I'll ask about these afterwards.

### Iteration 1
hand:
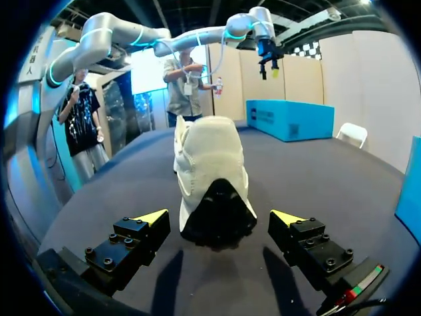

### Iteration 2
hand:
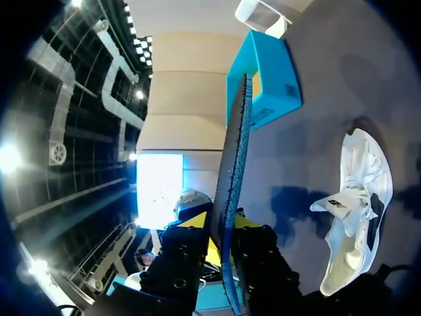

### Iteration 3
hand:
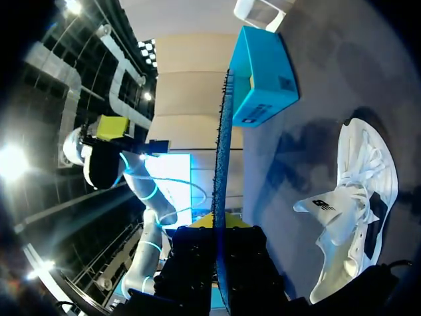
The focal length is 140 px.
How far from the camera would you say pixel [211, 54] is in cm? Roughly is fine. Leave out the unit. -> 182
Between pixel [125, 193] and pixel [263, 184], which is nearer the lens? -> pixel [263, 184]
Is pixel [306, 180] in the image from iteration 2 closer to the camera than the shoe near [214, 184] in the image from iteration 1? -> no
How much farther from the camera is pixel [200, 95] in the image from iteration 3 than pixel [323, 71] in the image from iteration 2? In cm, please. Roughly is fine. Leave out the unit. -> 198
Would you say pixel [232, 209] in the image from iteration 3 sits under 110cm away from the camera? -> no
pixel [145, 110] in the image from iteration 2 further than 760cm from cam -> no
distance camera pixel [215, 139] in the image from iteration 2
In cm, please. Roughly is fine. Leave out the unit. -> 204
